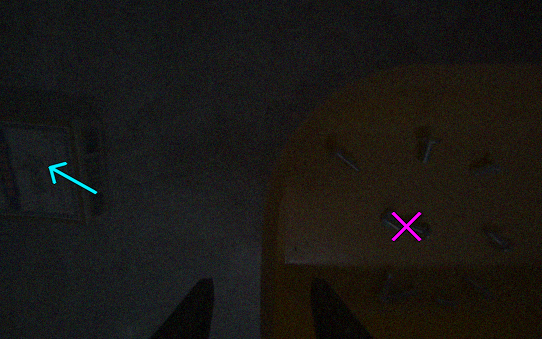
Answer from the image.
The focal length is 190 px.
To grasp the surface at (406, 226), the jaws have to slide right.
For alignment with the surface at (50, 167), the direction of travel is left.
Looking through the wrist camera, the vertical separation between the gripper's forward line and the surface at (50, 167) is 1.7 inches up.
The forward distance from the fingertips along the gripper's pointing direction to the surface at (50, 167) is 1.5 inches.
